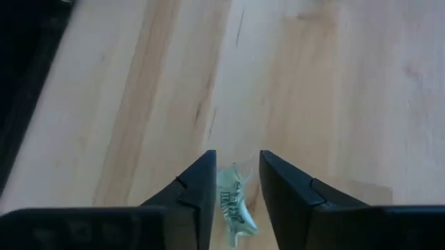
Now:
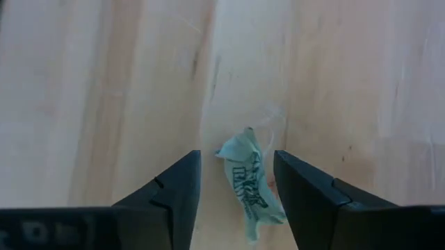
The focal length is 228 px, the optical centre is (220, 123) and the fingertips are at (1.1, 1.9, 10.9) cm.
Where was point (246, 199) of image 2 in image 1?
[229, 216]
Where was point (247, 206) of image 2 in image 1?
[230, 221]
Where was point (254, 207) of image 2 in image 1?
[235, 222]
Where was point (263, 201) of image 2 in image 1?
[241, 218]
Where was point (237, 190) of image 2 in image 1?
[223, 209]
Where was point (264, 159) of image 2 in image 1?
[244, 187]
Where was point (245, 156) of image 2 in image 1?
[230, 184]
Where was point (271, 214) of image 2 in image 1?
[247, 228]
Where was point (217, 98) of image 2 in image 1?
[212, 139]
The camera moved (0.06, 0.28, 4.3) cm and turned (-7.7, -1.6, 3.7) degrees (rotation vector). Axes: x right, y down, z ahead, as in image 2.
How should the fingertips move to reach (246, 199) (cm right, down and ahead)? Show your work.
Match in image 1: (229, 216)
Lens distortion: small
Without the rotation = (229, 216) rotated by (7.7, 1.6, -3.7) degrees = (240, 181)
Disparity in y = 181 - 199 = -18 px
Pixels from centre = 181 - 123 = 58 px
Depth = (focal length · move down - pixels from centre · move ahead) / disparity = (228 · 0.28 - 58 · 4.3) / (-18) = (63.84 - 249.4) / (-18) = -185.56 / (-18) = 10.3 cm
Right of the camera = (x - centre x) · depth / focal length = (246 - 220) · 10.3 / 228 = 1.2 cm
Down from the camera = (y - centre y) · depth / focal length = (199 - 123) · 10.3 / 228 = 3.4 cm
Offset = (right, down, depth) - fingertips = (1.2, 3.4, 10.3) - (1.1, 1.9, 10.9) = (0.1, 1.5, -0.6) cm
Between the fingers? maybe
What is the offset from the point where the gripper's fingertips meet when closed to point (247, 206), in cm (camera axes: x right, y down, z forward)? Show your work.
Match in image 1: (230, 221)
Lens distortion: small
Without the rotation = (230, 221) rotated by (7.7, 1.6, -3.7) degrees = (241, 186)
Disparity in y = 186 - 206 = -20 px
Pixels from centre = 186 - 123 = 63 px
Depth = (focal length · move down - pixels from centre · move ahead) / disparity = (228 · 0.28 - 63 · 4.3) / (-20) = (63.84 - 270.9) / (-20) = -207.06 / (-20) = 10.4 cm
Right of the camera = (x - centre x) · depth / focal length = (247 - 220) · 10.4 / 228 = 1.2 cm
Down from the camera = (y - centre y) · depth / focal length = (206 - 123) · 10.4 / 228 = 3.8 cm
Offset = (right, down, depth) - fingertips = (1.2, 3.8, 10.4) - (1.1, 1.9, 10.9) = (0.1, 1.9, -0.5) cm
Between the fingers? maybe
